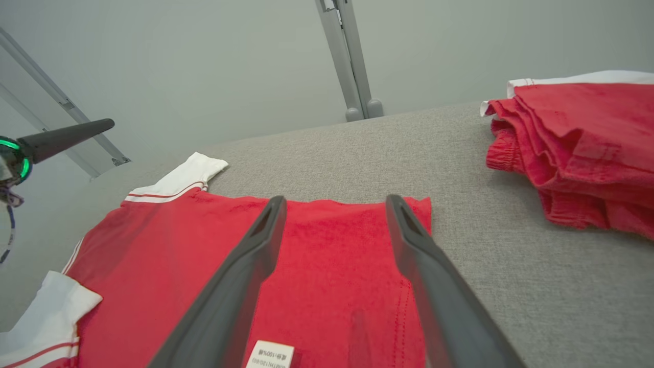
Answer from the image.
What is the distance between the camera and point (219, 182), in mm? 330
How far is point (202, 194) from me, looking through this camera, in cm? 30.1
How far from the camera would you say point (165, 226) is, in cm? 28.5
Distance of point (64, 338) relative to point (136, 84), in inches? 30.5
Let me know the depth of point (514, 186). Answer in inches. 7.5
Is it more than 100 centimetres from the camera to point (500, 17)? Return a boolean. False
